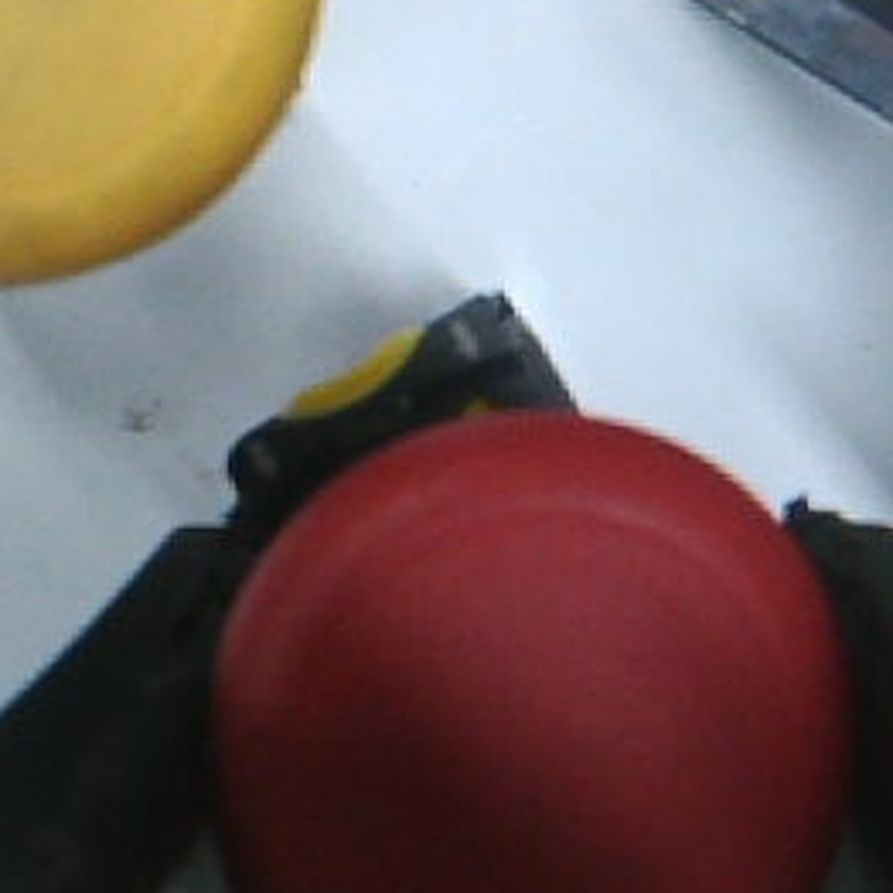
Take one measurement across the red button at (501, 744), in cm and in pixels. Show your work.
Physical size ≈ 3.8 cm
Edge pixels: (216, 744), (846, 744)
Size in pixels = 846 − 216 = 630 px
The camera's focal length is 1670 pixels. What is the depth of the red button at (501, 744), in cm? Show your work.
Distance = focal length × physical size ÷ size in pixels = 1670 × 3.8 ÷ 630 = 10.1 cm
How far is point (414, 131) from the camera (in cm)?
17.2
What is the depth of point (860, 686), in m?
0.108
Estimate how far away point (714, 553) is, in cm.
10.0
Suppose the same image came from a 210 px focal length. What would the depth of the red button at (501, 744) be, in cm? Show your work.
Distance = focal length × physical size ÷ size in pixels = 210 × 3.8 ÷ 630 = 1.3 cm
